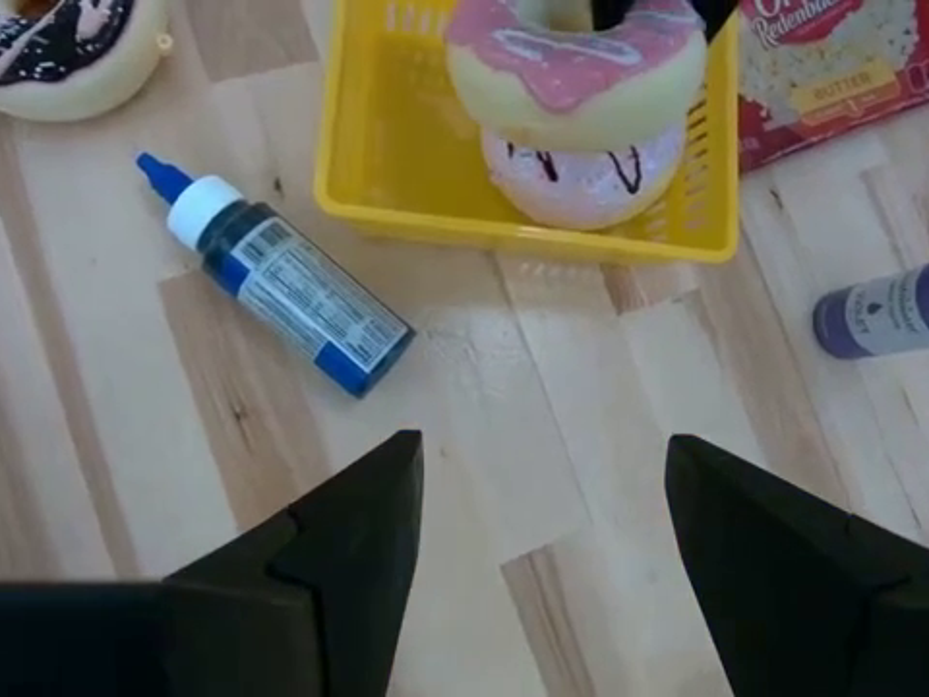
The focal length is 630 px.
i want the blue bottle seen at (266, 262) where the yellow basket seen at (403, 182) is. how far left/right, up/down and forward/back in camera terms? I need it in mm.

Right: 42 mm, up: 41 mm and forward: 48 mm

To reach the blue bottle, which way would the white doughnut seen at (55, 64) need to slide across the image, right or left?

Right

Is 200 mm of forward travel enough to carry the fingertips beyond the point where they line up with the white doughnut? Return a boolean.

True

